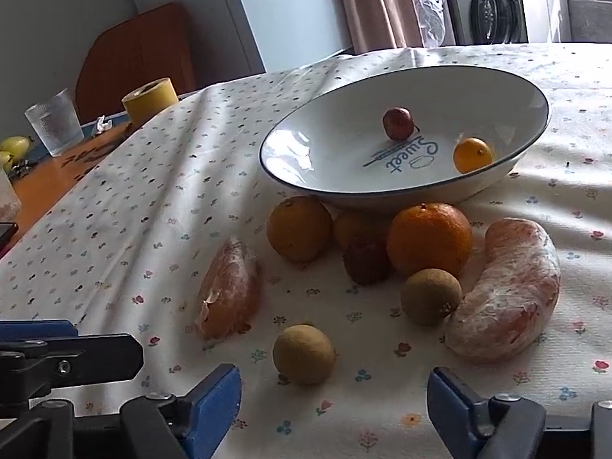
Question: Suppose the camera faces due south. Is the small orange fruit at <473, 153> on the east or west side of the small round tan-brown fruit at <303, 352>?
Answer: West

Question: Starting your eye at the small round tan-brown fruit at <303, 352> in the image and moving it to the small orange fruit at <473, 153>, does your gaze move right or left?
Answer: Right

